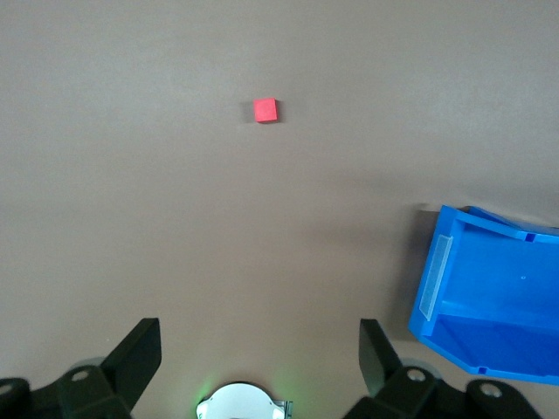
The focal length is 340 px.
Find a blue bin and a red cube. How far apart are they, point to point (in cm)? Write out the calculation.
Blue bin: pixel (486, 309), depth ≈ 65.9 cm
Red cube: pixel (265, 106), depth ≈ 55.0 cm
Offset across the image ≈ 56.1 cm
Depth offset = 65.9 − 55.0 = 10.9 cm
Distance = √(offset across the image² + depth offset²) = √(56.1² + 10.9²) = 57.1 cm
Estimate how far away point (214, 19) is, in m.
0.547
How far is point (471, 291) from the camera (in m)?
0.651
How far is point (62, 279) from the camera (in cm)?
67.4
